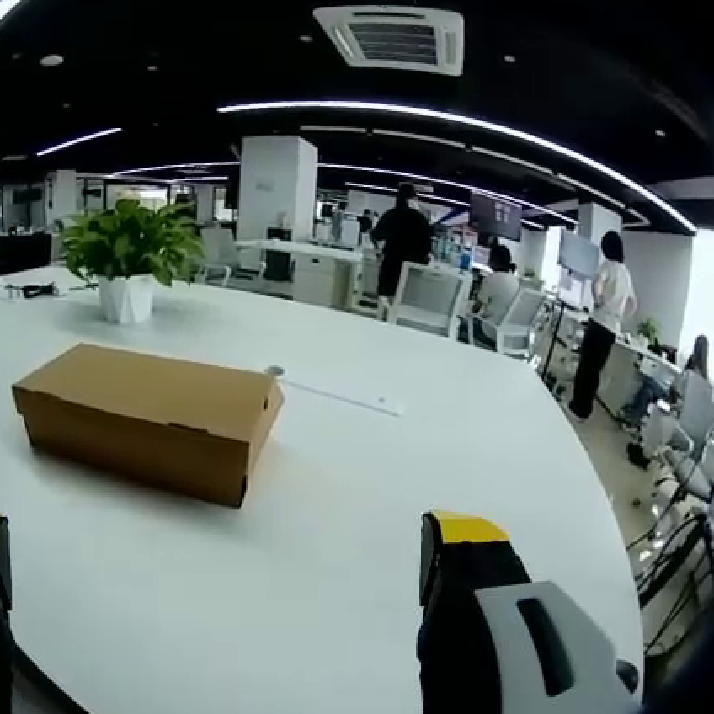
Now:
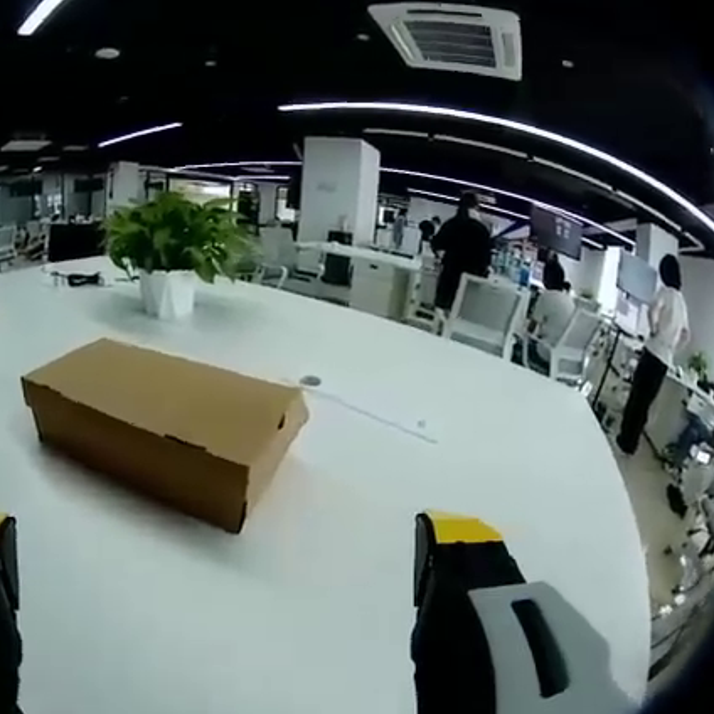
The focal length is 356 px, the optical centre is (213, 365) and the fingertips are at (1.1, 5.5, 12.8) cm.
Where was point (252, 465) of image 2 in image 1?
[251, 442]
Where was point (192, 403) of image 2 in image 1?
[182, 394]
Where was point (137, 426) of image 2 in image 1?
[137, 418]
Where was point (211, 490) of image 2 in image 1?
[209, 470]
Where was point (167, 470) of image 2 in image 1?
[163, 457]
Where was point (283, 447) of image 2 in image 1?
[267, 427]
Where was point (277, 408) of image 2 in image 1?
[260, 392]
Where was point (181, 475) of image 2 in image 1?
[177, 460]
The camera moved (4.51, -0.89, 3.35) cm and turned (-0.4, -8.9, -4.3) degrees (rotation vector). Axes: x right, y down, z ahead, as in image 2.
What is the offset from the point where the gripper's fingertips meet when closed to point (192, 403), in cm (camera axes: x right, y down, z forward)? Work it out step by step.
Match in image 1: (182, 394)
Lens distortion: small
With the camera's turn undone = (182, 394) rotated by (0.4, 8.9, 4.3) degrees = (235, 391)
Parallax in x = 235 - 192 = 43 px
Pixels from centre = 235 - 213 = 22 px
Depth = (focal length · move right - pixels from centre · move ahead) / parallax = (356 · 4.51 - 22 · 3.35) / 43 = (1605.56 - 73.7) / 43 = 1531.86 / 43 = 35.6 cm
Right of the camera = (x - centre x) · depth / focal length = (192 - 213) · 35.6 / 356 = -2.1 cm
Down from the camera = (y - centre y) · depth / focal length = (403 - 365) · 35.6 / 356 = 3.8 cm
Offset = (right, down, depth) - fingertips = (-2.1, 3.8, 35.6) - (1.1, 5.5, 12.8) = (-3.2, -1.7, 22.8) cm
Would closing now pinch that exact spot? no
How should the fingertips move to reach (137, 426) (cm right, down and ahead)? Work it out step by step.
Match in image 1: (137, 418)
Lens distortion: small
With the camera's turn undone = (137, 418) rotated by (0.4, 8.9, 4.3) degrees = (190, 411)
Parallax in x = 190 - 137 = 53 px
Pixels from centre = 190 - 213 = -23 px
Depth = (focal length · move right - pixels from centre · move ahead) / parallax = (356 · 4.51 - (-23) · 3.35) / 53 = (1605.56 - (-77.05)) / 53 = 1682.61 / 53 = 31.7 cm
Right of the camera ≈ -7.1 cm
Down from the camera ≈ 5.7 cm
Offset = (right, down, depth) - fingertips = (-7.1, 5.7, 31.7) - (1.1, 5.5, 12.8) = (-8.2, 0.2, 18.9) cm
Would closing now pinch that exact spot? no
